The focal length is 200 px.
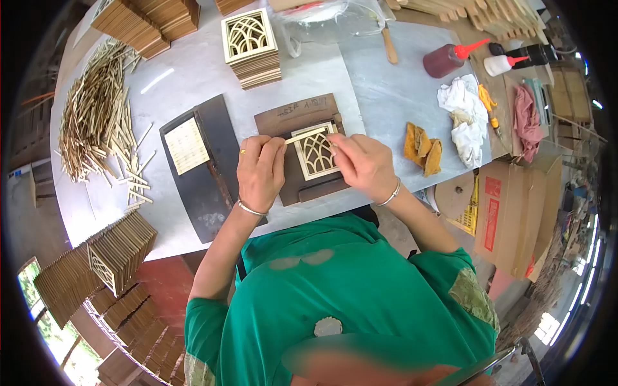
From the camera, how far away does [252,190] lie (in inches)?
10.85

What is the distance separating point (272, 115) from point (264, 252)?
9.96 inches

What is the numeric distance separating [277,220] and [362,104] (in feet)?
0.909

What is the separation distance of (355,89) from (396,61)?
12.8cm

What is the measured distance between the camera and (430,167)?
1.096 feet

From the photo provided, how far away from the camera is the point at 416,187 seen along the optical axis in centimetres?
38.5

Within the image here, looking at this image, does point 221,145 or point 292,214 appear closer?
point 221,145

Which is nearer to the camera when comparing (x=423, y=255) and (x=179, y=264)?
(x=423, y=255)

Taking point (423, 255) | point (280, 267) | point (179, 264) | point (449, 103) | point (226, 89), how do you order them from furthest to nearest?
point (179, 264) > point (449, 103) > point (226, 89) > point (423, 255) > point (280, 267)

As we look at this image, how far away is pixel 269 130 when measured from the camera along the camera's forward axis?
322 millimetres

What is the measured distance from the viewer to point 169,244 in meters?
0.375

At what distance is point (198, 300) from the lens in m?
0.273

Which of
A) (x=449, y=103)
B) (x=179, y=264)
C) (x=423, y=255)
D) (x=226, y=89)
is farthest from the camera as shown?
(x=179, y=264)

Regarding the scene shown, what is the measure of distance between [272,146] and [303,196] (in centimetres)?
11.4

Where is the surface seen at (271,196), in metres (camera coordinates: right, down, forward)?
(-0.056, 0.007, 0.289)

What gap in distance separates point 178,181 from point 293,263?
287 mm

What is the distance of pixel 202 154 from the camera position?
1.076 feet

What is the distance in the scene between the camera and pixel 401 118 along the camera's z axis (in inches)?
13.80

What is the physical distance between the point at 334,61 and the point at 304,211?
295 millimetres

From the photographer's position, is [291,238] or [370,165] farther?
[291,238]

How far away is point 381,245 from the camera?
10.39 inches

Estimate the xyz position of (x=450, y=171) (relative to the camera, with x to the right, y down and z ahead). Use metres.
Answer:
(0.337, -0.050, 0.384)

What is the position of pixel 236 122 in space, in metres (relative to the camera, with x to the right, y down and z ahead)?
(-0.133, -0.126, 0.328)
